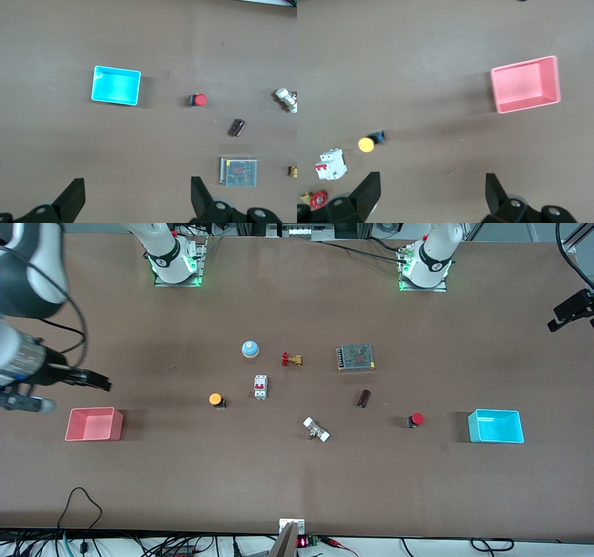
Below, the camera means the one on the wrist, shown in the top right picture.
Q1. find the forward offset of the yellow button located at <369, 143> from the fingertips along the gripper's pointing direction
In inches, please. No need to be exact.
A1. 11 inches

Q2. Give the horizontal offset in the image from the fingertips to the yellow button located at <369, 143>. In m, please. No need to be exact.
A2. 0.18 metres to the left

